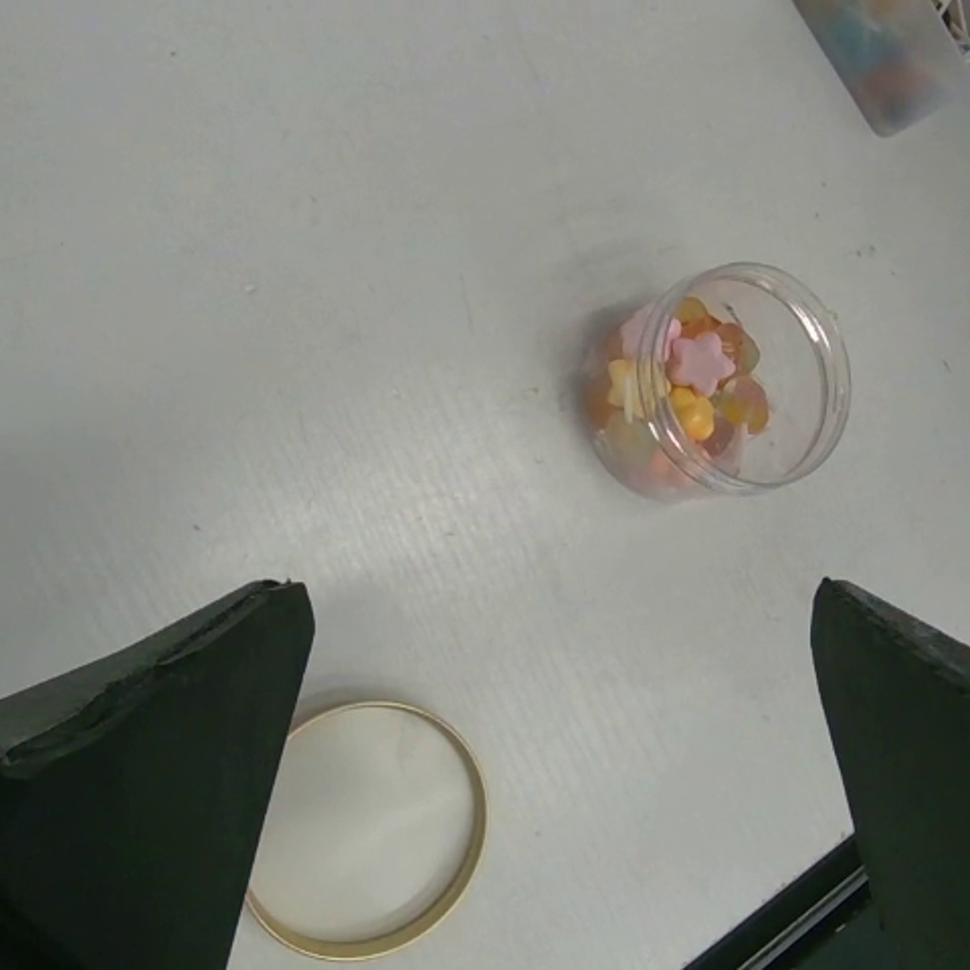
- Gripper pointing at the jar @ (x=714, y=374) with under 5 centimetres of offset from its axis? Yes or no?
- no
